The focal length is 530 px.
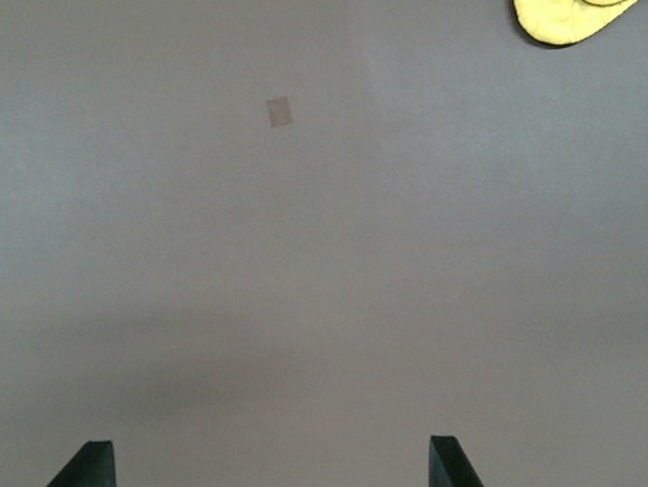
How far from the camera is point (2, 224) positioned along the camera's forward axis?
0.591 m

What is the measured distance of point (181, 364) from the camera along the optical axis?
601 mm

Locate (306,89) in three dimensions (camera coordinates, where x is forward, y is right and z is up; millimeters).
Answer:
(577, -20, 167)

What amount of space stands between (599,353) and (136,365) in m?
0.523

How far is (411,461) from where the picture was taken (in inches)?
23.91

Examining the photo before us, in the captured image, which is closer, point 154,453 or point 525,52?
point 525,52

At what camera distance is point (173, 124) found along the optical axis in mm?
581

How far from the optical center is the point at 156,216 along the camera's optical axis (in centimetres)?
58.9

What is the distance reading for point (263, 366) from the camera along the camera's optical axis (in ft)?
1.968

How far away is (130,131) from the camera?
582mm

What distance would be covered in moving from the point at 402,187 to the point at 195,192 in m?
0.228

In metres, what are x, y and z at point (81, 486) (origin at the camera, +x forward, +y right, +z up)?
(0.126, -0.059, -0.059)

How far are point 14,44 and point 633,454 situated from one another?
83.4cm

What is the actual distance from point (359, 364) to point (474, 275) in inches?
6.37

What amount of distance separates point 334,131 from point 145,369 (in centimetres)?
34.5

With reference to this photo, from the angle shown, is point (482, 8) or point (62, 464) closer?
point (482, 8)

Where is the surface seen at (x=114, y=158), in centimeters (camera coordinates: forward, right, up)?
(58.5, -23.4, 9.5)

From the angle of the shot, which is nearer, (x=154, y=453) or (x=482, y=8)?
(x=482, y=8)

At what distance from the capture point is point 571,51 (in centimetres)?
57.2

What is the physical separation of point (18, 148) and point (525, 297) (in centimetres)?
59.0

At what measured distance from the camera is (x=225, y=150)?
58.2 centimetres
